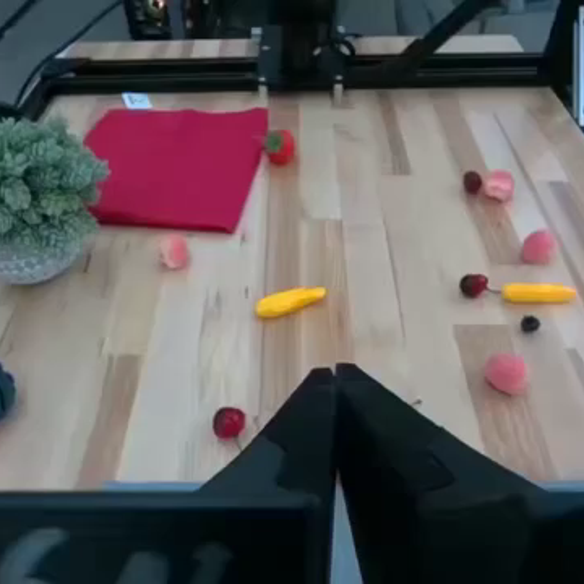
(1) How long is a straight line from the fingertips to the pink toy fruit at (x=506, y=365)? Answer in a sentence.
Solution: Distance is 34.7 cm.
(2) How far must the end effector move forward until its tips are level with the small dark berry at (x=531, y=323)? Tell me briefly.
Solution: Around 32.1 cm to go.
(3) Must the end effector translate rightward to align with the small dark berry at (x=531, y=323)?
Solution: yes
